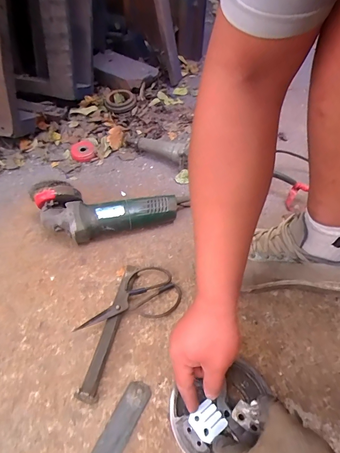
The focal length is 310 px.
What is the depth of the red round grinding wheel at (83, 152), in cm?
76.5
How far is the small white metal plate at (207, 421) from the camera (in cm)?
42.0
